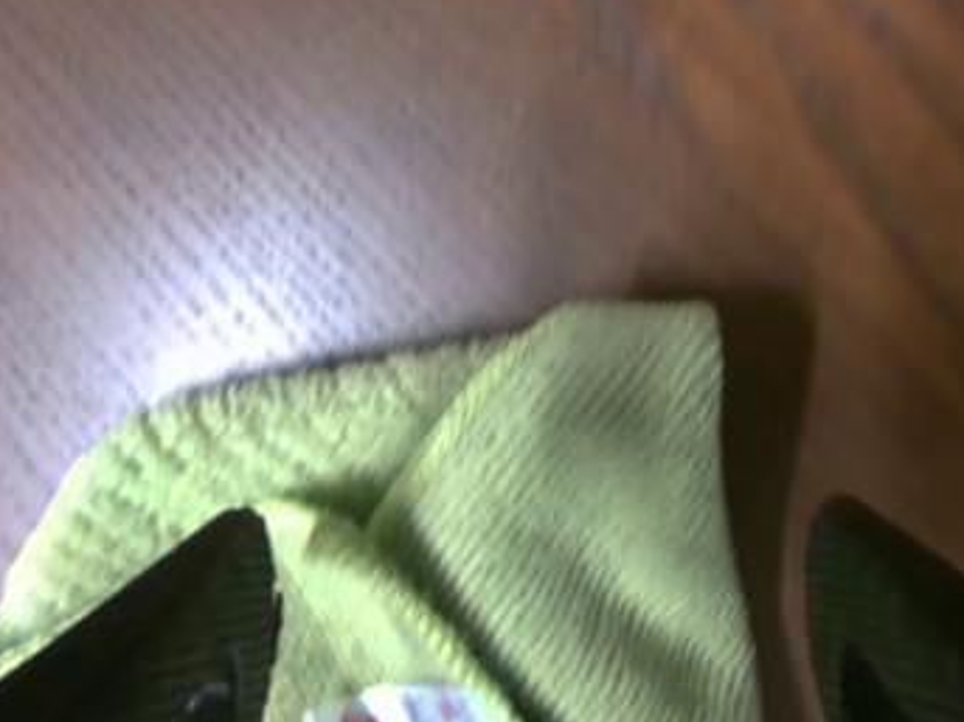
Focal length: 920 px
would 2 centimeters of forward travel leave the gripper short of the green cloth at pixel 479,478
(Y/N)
Y
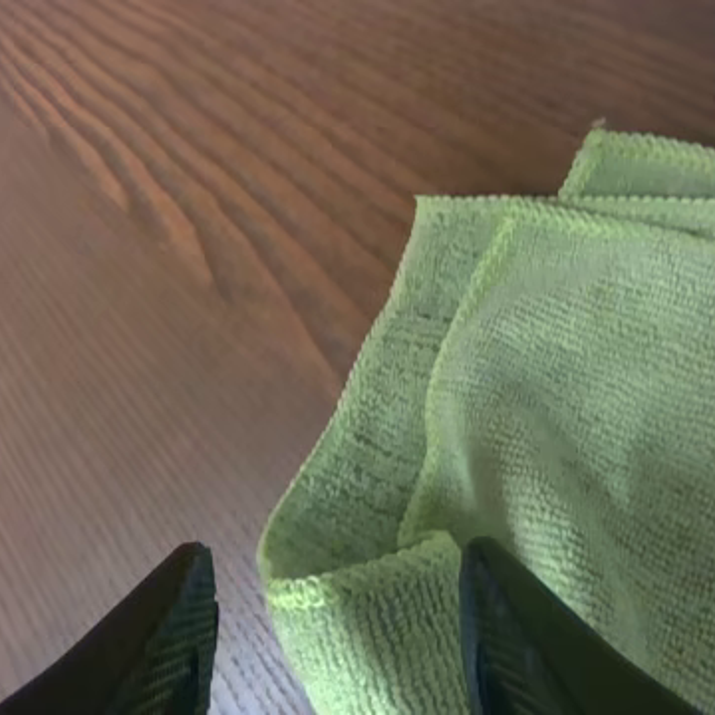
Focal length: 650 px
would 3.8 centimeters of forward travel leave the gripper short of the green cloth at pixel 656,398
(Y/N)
Y
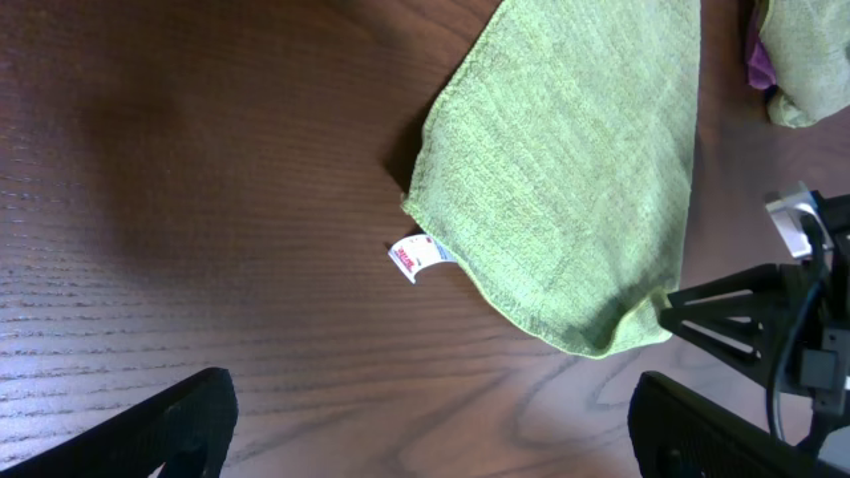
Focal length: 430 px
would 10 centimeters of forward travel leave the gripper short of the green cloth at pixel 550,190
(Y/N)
Y
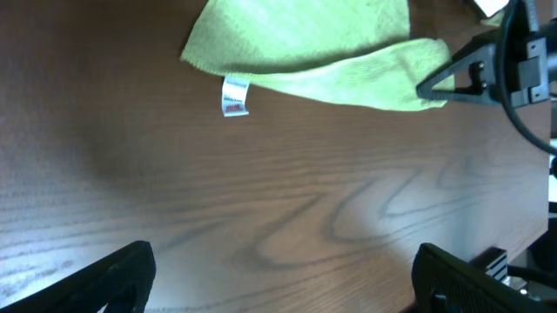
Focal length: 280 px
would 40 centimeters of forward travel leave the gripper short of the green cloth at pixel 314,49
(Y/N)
N
